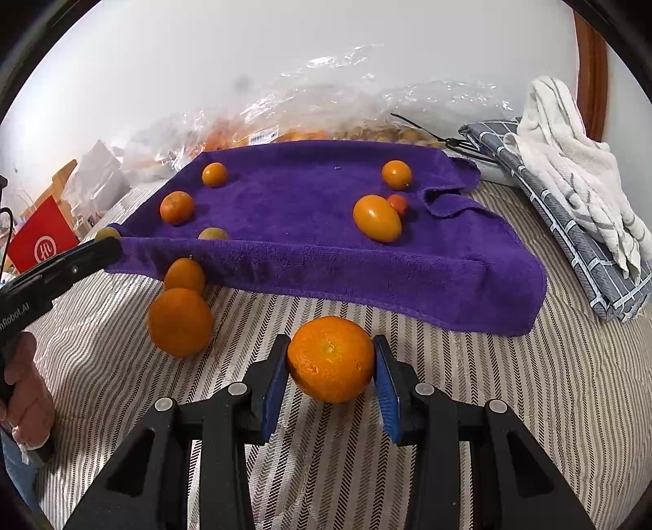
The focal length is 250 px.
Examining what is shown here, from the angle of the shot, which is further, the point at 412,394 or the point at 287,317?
the point at 287,317

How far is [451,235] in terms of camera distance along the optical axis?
163mm

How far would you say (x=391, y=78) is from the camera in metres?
0.277

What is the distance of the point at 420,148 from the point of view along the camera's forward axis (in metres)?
0.254

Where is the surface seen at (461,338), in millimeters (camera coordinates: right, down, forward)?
(79, 37, 134)

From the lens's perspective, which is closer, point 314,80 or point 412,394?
point 412,394

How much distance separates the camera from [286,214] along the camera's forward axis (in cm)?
22.6

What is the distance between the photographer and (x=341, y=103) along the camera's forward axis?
0.321 meters

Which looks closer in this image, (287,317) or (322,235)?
(287,317)

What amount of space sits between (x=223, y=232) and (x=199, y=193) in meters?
0.148

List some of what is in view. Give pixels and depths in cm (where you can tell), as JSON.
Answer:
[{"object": "folded grey checked cloth", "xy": [587, 261]}, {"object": "striped cover", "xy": [509, 387], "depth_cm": 10.7}, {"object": "large orange", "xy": [331, 359], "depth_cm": 9.5}, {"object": "purple towel", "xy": [310, 228], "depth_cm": 20.7}, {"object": "white towel", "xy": [571, 163]}]

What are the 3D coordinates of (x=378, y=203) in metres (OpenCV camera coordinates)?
(0.035, -0.054, 0.177)

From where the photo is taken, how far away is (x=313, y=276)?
150 mm

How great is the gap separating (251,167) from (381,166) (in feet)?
0.562

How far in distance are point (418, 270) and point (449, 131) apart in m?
0.322

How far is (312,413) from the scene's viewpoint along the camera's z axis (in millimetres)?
113

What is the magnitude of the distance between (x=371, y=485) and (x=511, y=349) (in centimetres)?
11.4

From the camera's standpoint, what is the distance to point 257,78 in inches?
13.62
